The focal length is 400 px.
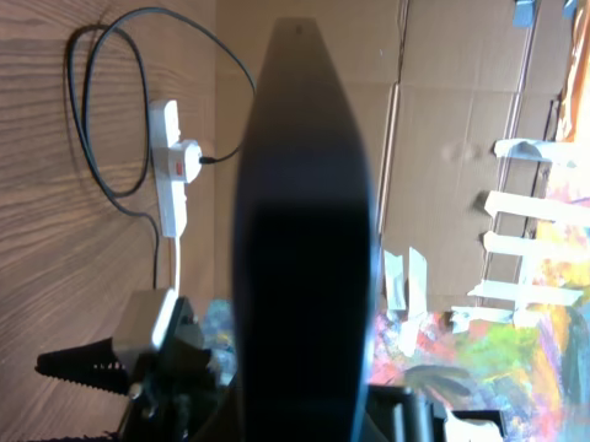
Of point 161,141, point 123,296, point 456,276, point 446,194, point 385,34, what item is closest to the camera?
point 123,296

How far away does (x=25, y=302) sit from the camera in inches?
11.74

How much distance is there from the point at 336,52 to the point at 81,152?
0.741m

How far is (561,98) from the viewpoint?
39.06 inches

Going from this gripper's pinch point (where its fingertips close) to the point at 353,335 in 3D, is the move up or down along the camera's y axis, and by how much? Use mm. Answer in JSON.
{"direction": "up", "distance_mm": 19}

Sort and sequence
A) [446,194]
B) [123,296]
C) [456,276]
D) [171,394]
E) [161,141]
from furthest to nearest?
[456,276] → [446,194] → [161,141] → [123,296] → [171,394]

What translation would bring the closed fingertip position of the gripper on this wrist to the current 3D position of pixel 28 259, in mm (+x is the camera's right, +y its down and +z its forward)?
(-200, -5, 204)

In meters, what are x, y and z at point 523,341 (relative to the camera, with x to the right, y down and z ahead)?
(0.692, 0.368, 1.198)

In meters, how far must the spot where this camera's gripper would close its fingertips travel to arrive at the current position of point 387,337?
1.162

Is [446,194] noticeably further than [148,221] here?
Yes

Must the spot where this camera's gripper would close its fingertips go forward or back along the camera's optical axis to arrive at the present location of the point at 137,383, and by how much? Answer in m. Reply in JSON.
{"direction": "forward", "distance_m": 0.109}

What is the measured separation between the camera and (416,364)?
3.969 ft

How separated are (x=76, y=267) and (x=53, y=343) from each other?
6.9 cm

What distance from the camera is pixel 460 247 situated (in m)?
1.103

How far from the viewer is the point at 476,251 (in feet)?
3.635

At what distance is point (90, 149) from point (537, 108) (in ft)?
3.419

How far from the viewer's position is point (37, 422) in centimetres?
32.0

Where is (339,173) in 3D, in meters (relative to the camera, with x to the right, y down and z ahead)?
(0.006, -0.006, 0.050)

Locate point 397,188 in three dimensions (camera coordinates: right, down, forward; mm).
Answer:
(271, -86, 1052)

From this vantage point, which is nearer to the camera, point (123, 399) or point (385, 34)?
point (123, 399)

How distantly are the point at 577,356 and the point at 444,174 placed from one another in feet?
2.461

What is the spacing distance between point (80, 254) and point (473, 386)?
4.102 feet

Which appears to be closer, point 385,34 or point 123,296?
point 123,296

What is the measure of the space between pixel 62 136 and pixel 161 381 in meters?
0.236

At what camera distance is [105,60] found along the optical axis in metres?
0.399

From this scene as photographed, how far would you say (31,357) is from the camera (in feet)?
1.012

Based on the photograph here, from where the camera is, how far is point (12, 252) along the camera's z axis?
0.923ft
